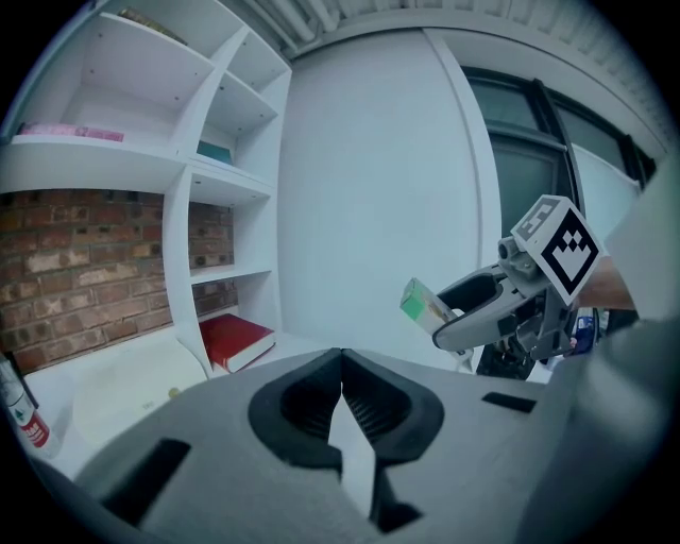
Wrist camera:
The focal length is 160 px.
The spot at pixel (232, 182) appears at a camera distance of 341 millimetres.
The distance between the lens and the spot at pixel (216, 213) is 563 millimetres.
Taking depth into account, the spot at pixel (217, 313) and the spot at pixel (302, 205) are 662 millimetres apart.
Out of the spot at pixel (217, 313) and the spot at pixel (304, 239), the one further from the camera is the spot at pixel (304, 239).
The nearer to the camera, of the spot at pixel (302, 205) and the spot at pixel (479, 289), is the spot at pixel (479, 289).
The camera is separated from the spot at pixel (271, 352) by 443 millimetres.
